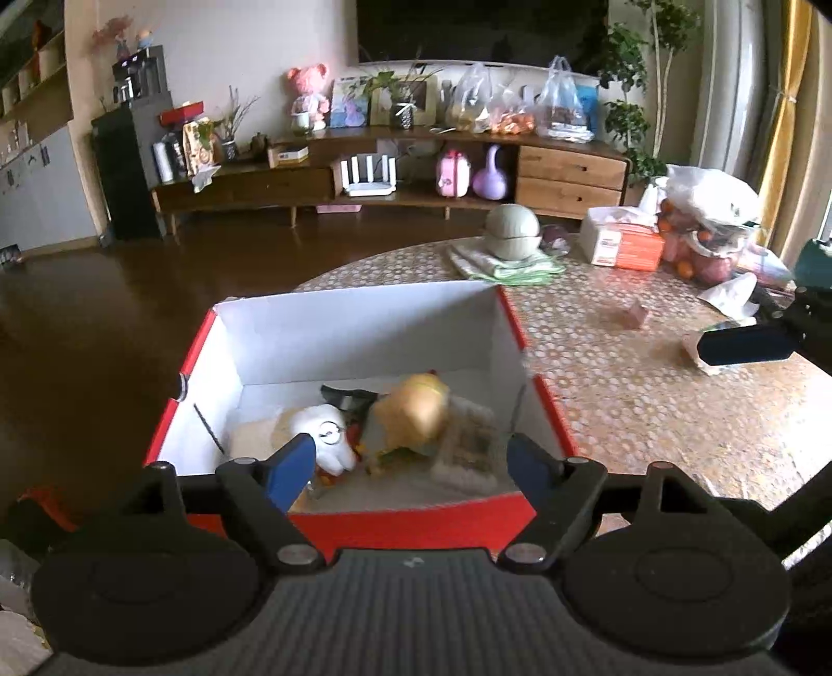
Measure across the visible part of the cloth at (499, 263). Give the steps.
Physical size ≈ 17.7 cm
Opposite edges: (447, 251), (555, 276)
Size in the image = √((555 - 447)² + (276 - 251)²) = 111 px
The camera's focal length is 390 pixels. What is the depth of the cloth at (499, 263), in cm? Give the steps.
Distance = focal length · physical size / size in the image = 390 · 17.7 / 111 = 62.2 cm
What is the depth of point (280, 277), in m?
1.602
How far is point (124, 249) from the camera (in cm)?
201.9
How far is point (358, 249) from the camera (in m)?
1.734
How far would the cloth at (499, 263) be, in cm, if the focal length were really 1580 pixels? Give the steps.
Distance = focal length · physical size / size in the image = 1580 · 17.7 / 111 = 251.9 cm
